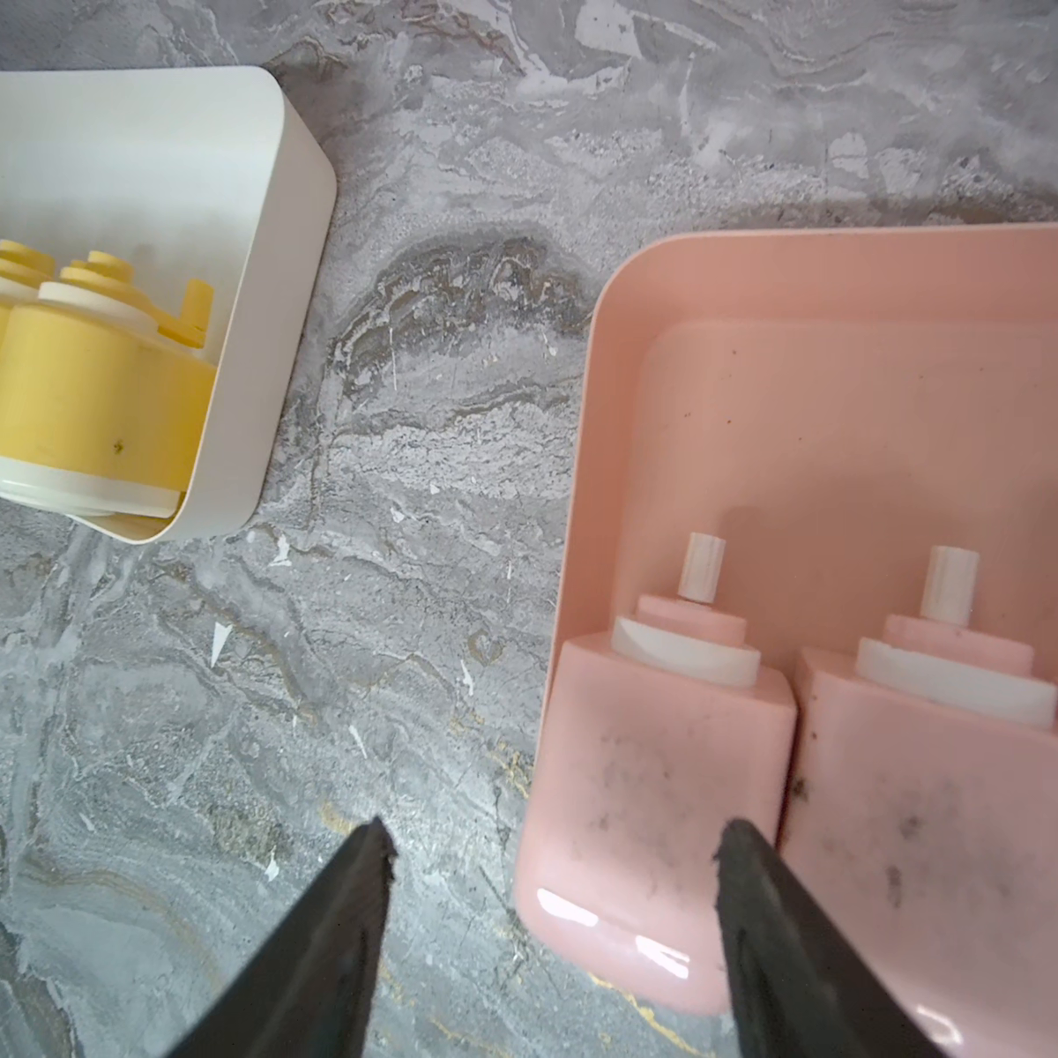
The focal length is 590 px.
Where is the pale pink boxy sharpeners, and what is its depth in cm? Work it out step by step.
Position in the image: (651, 778)
Endpoints: (540, 737), (782, 793)
Size in pixels = sqrt((782 - 540)^2 + (793 - 737)^2) = 248 px
Real size ≈ 5.2 cm
Depth = focal length * real size / size in pixels = 590 * 5.2 / 248 = 12.4 cm
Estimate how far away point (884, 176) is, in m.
0.197
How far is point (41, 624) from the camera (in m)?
0.306
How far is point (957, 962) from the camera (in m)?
0.105
